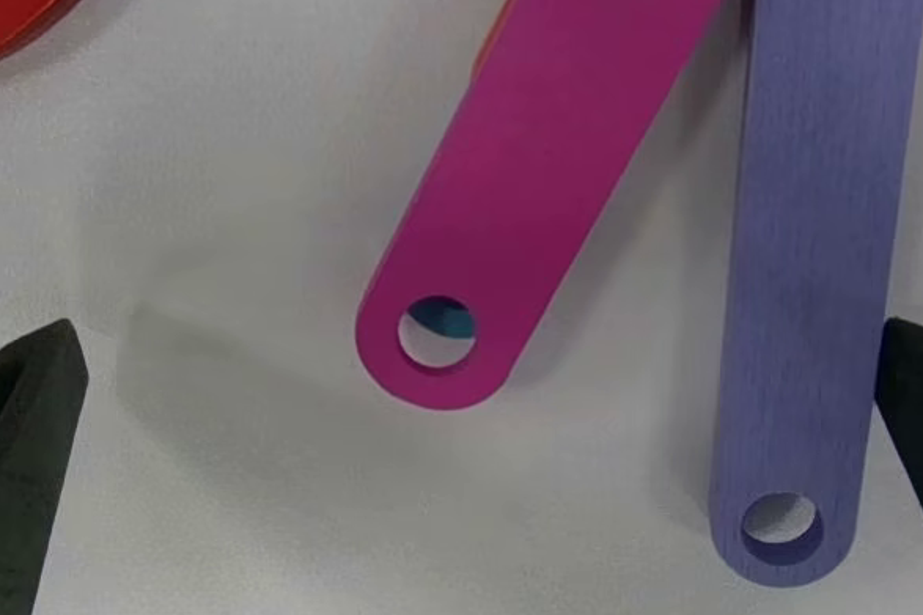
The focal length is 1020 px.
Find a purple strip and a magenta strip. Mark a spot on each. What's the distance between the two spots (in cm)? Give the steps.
Purple strip: at (812, 230), depth ≈ 12.2 cm
Magenta strip: at (576, 103), depth ≈ 11.5 cm
Gap across the image ≈ 3.3 cm
Depth gap = 12.2 − 11.5 = 0.7 cm
Straight-line distance = √(gap across the image² + depth gap²) = √(3.3² + 0.7²) = 3.4 cm
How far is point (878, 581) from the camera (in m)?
0.143
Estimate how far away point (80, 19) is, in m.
0.120
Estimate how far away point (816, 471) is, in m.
0.131
